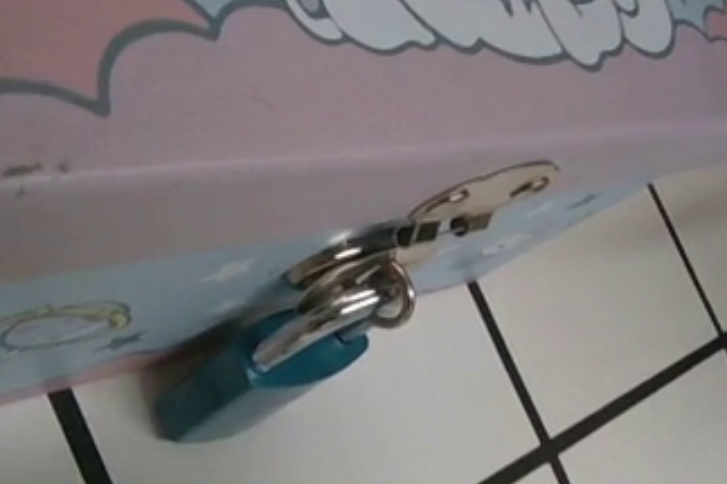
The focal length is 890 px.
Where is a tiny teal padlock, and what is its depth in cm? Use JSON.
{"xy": [293, 350], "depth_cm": 11.6}
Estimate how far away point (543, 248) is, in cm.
21.9
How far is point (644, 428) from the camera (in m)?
0.221
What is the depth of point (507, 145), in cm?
8.7
